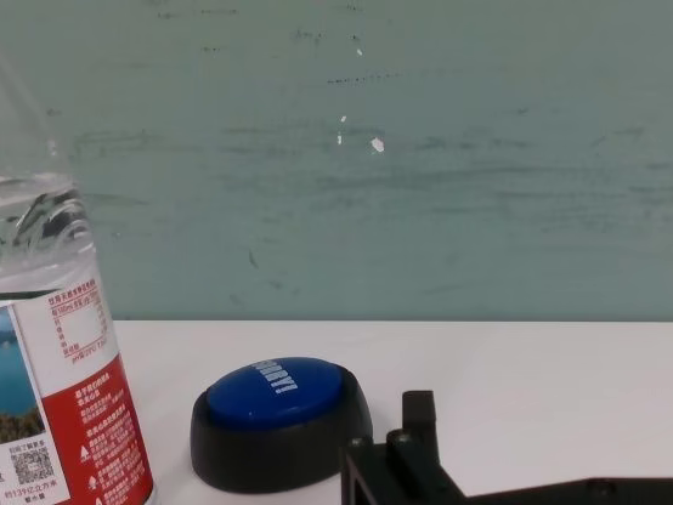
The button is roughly 83 mm across.
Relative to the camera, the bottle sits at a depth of 229 mm.
